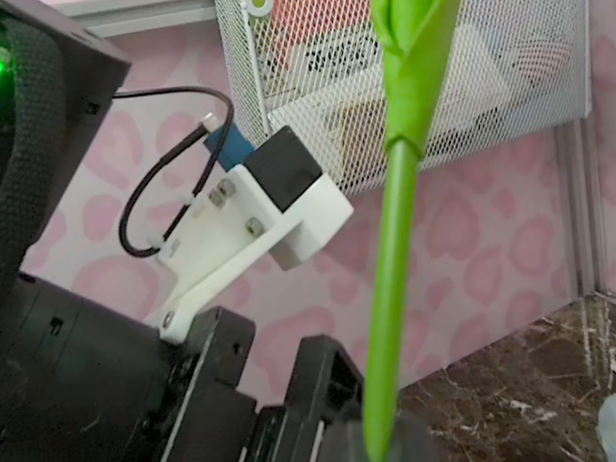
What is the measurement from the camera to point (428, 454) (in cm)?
8.7

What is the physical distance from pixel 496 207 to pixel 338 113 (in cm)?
29.4

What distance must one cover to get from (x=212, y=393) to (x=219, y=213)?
0.08 m

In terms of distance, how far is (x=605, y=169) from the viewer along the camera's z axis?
72.2 cm

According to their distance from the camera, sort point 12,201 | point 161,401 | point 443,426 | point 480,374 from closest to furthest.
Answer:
point 12,201 < point 161,401 < point 443,426 < point 480,374

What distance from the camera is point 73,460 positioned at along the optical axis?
19.2 cm

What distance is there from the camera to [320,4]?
508 millimetres

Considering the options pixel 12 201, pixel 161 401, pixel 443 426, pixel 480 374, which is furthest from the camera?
pixel 480 374

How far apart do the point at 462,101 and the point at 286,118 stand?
0.523 ft

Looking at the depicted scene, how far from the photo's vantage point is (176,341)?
213mm

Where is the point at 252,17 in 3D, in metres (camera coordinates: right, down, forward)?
(-0.039, -0.144, 0.439)

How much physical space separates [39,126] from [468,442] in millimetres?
504

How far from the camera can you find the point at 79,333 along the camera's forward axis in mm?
198

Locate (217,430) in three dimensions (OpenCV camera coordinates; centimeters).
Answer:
(-2.4, 4.9, 18.7)

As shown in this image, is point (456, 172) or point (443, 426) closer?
point (443, 426)

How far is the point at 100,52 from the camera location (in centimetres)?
17.3

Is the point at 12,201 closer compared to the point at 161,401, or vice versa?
the point at 12,201

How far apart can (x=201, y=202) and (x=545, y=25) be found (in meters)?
0.45

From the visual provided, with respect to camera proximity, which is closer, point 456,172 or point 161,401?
point 161,401

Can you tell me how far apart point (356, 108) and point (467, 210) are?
0.822 ft

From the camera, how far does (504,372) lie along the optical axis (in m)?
0.66

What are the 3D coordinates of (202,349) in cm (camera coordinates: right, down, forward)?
(-2.9, 2.9, 19.1)

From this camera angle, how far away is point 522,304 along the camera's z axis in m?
0.78
